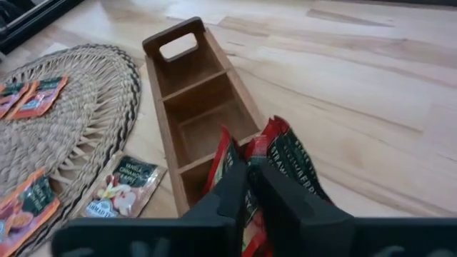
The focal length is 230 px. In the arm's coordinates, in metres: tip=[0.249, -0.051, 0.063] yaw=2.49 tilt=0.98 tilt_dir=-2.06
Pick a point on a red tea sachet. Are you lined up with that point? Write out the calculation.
Red tea sachet: at (36, 103)
Spot straight below the gripper: (268, 213)
Gap right in the picture: about -0.312 m
Gap up in the picture: about 0.166 m
Picture right, in the arm's axes = (cos(yaw), sin(yaw)) = (cos(2.49), sin(2.49)) = (-0.795, 0.606)
Picture up, in the arm's axes = (-sin(yaw), cos(yaw)) = (-0.606, -0.795)
Move = gap right * picture right + gap up * picture up = -0.312 * (-0.795, 0.606) + 0.166 * (-0.606, -0.795) = (0.147, -0.321) m
Target = tip + move = (0.249, -0.051) + (0.147, -0.321) = (0.396, -0.372) m
Length of the move = sqrt(0.147^2 + (-0.321)^2) = 0.353 m
Lined up (within 0.02 m)? 0.353 >= 0.02, so no
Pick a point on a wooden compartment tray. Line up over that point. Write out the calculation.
Wooden compartment tray: at (203, 101)
Spot straight below the gripper: (268, 213)
Gap right in the picture: about -0.050 m
Gap up in the picture: about 0.100 m
Picture right, in the arm's axes = (cos(yaw), sin(yaw)) = (cos(2.49), sin(2.49)) = (-0.795, 0.606)
Picture up, in the arm's axes = (-sin(yaw), cos(yaw)) = (-0.606, -0.795)
Move = gap right * picture right + gap up * picture up = -0.050 * (-0.795, 0.606) + 0.100 * (-0.606, -0.795) = (-0.021, -0.110) m
Target = tip + move = (0.249, -0.051) + (-0.021, -0.110) = (0.228, -0.161) m
Length of the move = sqrt((-0.021)^2 + (-0.110)^2) = 0.112 m
Lined up before moving (within 0.02 m)? 0.112 >= 0.02, so no
